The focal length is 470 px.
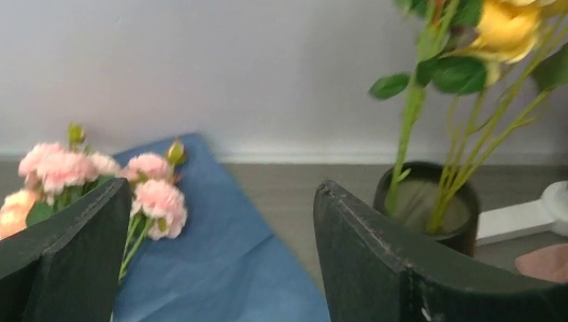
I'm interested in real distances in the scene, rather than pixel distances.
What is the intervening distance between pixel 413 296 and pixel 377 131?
57.0cm

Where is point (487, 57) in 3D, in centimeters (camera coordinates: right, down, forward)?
(12.5, -6.4, 29.9)

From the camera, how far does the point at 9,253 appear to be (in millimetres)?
81

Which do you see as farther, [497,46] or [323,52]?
[323,52]

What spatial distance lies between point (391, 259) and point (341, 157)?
57.1 centimetres

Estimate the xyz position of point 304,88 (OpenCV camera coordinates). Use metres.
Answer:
(0.025, -0.091, 0.587)

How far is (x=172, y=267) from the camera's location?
576mm

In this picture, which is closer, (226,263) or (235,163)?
(226,263)

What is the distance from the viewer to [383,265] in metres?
0.088

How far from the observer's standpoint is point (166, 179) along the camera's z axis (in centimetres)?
61.3

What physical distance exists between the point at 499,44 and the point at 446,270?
25.1cm

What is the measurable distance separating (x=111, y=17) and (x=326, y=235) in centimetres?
48.8

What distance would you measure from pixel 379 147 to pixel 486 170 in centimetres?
13.2

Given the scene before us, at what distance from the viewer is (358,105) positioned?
1.970ft

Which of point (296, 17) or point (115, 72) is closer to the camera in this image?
point (296, 17)

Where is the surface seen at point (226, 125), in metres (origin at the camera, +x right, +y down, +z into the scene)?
(-0.083, -0.051, 0.652)

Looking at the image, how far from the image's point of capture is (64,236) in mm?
91

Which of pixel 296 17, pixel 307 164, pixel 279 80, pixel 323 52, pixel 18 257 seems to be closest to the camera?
pixel 18 257

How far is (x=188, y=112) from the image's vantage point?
25.17 inches

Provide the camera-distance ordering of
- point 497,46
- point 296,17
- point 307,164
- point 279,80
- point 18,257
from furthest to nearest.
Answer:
1. point 307,164
2. point 279,80
3. point 296,17
4. point 497,46
5. point 18,257

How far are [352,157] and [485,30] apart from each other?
371 mm

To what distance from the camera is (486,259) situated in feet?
1.774

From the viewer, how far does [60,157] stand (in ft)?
1.939
